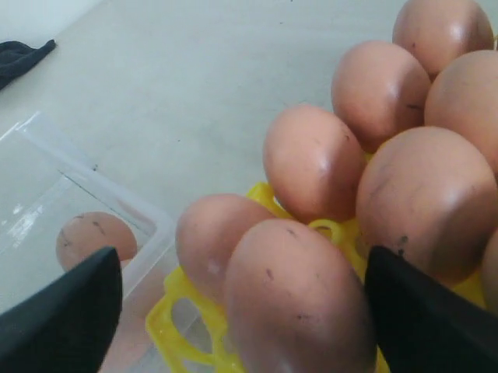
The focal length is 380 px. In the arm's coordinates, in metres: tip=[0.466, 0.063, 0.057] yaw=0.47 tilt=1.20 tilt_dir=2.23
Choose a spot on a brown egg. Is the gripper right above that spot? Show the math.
Brown egg: at (299, 299)
Where the gripper would land: (315, 353)
Gap right in the picture: about 0.021 m (measured parallel to the ground, though from here the point appears left of the landing spot)
Gap up in the picture: about -0.020 m (measured parallel to the ground, though from here the point appears above the landing spot)
Picture right, in the arm's axes = (cos(yaw), sin(yaw)) = (cos(0.47), sin(0.47)) = (0.892, 0.453)
Picture up, in the arm's axes = (-sin(yaw), cos(yaw)) = (-0.453, 0.892)
Move = gap right * picture right + gap up * picture up = 0.021 * (0.892, 0.453) + (-0.020) * (-0.453, 0.892) = (0.028, -0.008) m
Goal = tip + move = (0.466, 0.063) + (0.028, -0.008) = (0.494, 0.055) m
Distance to move = sqrt(0.028^2 + (-0.008)^2) = 0.029 m
Lined up (within 0.02 m)? 0.029 >= 0.02, so no
